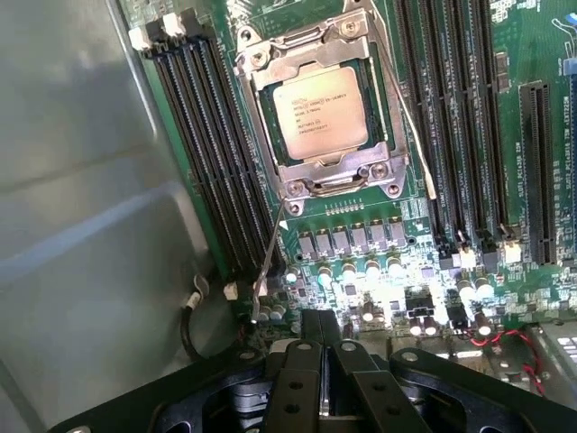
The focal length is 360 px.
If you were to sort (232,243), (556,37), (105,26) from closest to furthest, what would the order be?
(556,37) → (105,26) → (232,243)

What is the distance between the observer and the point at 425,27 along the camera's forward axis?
0.516 feet

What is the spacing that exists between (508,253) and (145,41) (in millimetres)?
205

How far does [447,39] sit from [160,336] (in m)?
0.198

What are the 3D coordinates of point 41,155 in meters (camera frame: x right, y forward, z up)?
(-0.093, 0.132, 0.025)

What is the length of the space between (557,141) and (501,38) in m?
0.055

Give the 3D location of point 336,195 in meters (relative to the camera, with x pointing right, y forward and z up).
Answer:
(0.026, 0.191, 0.014)

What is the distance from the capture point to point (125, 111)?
181 mm

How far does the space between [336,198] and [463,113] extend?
7.5cm

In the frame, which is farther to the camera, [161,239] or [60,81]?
[161,239]

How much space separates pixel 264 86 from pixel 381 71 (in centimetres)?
5.7

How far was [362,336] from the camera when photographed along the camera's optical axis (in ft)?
0.745

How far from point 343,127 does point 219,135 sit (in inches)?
2.71

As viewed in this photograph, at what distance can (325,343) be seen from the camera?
0.391ft

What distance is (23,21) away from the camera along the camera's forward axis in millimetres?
135

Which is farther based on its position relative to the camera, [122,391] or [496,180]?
[496,180]

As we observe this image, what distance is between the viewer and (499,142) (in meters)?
0.167

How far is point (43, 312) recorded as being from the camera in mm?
125

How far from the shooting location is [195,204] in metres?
0.220

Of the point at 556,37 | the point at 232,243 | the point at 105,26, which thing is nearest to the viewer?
the point at 556,37

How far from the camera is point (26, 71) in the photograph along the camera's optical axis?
0.132 m

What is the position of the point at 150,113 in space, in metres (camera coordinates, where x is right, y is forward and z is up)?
(-0.077, 0.198, 0.060)

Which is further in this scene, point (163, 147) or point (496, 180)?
point (163, 147)
